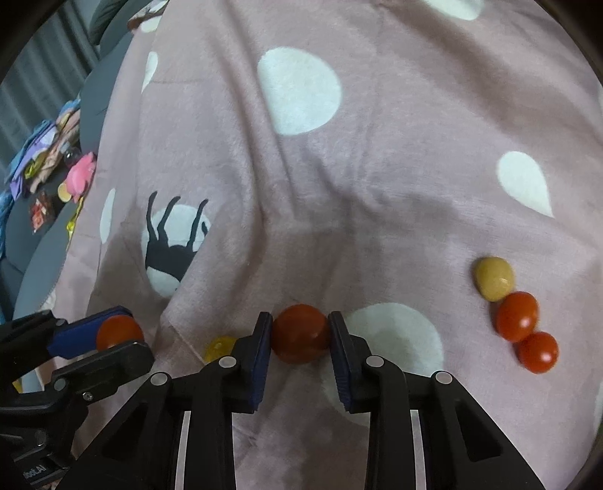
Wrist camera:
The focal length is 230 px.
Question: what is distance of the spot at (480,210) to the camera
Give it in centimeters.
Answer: About 11.0 centimeters

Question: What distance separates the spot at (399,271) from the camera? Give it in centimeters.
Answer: About 13.5 centimeters

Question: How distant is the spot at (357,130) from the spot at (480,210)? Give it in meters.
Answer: About 0.094 meters

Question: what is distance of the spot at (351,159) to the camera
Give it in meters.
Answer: About 0.137 meters

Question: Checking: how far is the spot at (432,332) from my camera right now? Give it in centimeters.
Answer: About 11.1 centimeters

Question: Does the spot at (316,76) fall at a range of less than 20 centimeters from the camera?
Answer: Yes

